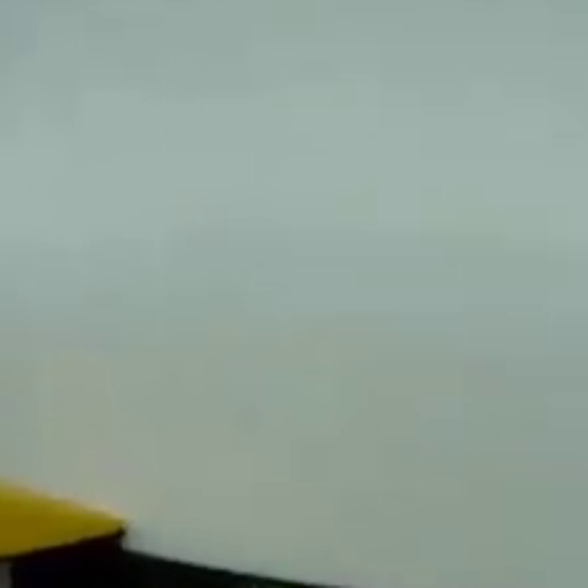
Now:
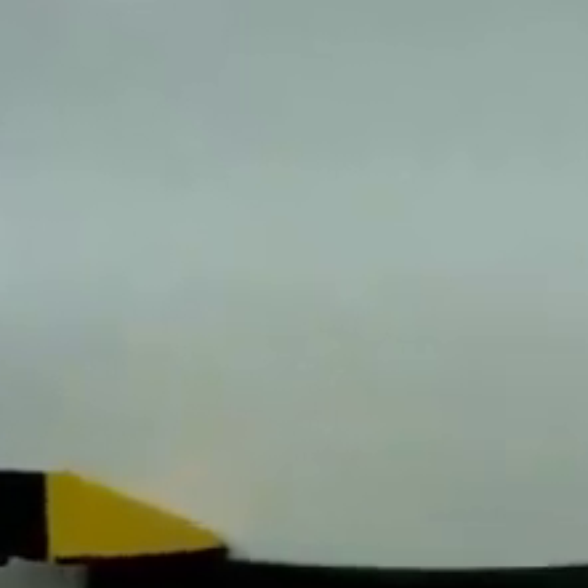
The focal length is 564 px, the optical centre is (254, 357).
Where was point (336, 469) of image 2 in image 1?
[240, 455]
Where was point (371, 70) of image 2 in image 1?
[266, 29]
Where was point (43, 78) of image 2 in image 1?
out of view
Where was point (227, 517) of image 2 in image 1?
[143, 503]
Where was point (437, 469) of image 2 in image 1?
[338, 454]
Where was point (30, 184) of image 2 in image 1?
out of view
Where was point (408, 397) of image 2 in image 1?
[306, 381]
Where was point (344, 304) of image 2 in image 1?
[240, 286]
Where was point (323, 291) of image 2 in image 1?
[218, 273]
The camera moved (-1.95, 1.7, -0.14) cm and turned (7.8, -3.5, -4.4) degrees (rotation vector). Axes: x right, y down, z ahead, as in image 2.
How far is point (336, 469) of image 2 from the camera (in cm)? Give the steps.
Same point in image 1: (240, 455)
Lens distortion: small
Corrected for the turn = (240, 455) rotated by (-7.8, 3.5, 4.4) degrees = (264, 536)
Disparity in x = 264 - 336 = -72 px
Pixels from centre = 264 - 254 = 10 px
Depth = (focal length × move right - pixels from centre × move ahead) / disparity = (564 × (-1.95) - 10 × (-0.14)) / (-72) = (-1099.8 - (-1.4)) / (-72) = -1098.4 / (-72) = 15.3 cm
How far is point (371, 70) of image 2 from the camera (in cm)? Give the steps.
Same point in image 1: (266, 29)
Lens distortion: too large to triangulate
Estimated depth ≈ 17.8 cm
